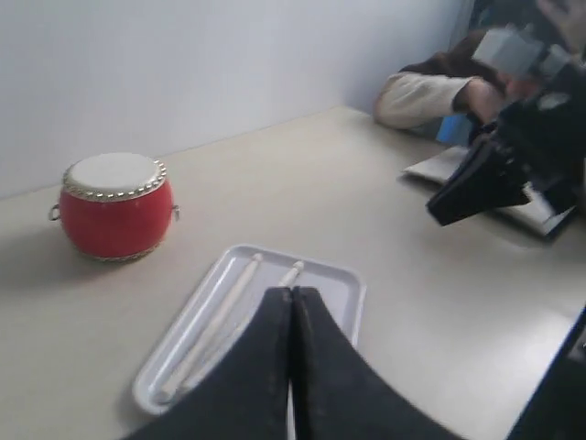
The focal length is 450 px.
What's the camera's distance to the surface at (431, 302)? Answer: Approximately 56.7cm.
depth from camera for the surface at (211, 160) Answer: Approximately 86.2cm.
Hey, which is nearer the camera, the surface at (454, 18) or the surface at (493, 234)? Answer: The surface at (493, 234).
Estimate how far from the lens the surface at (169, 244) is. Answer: Approximately 62.4cm.
